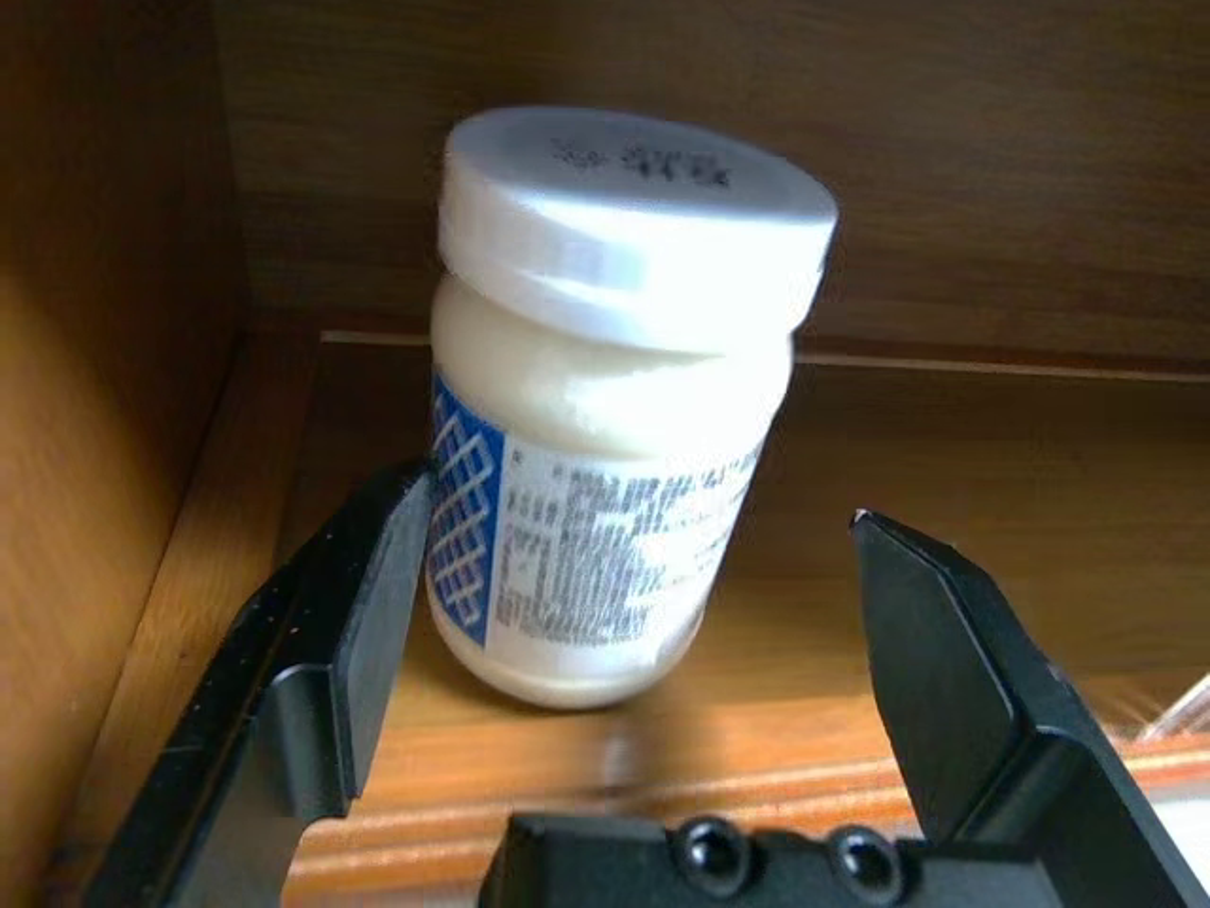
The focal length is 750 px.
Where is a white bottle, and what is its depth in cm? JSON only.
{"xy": [632, 256], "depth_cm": 8.6}
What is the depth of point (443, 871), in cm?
11.2
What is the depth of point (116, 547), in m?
0.126
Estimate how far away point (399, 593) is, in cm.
9.7
